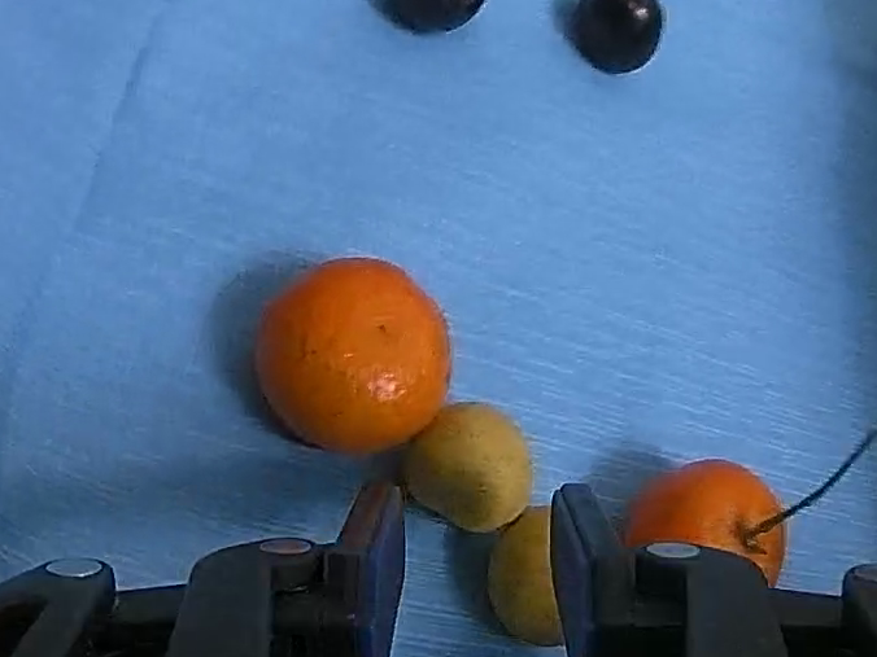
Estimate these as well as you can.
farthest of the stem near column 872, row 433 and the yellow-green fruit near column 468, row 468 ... The stem.
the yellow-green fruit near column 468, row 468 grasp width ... 2.5 centimetres.
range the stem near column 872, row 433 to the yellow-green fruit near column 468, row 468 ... 14.8 centimetres.
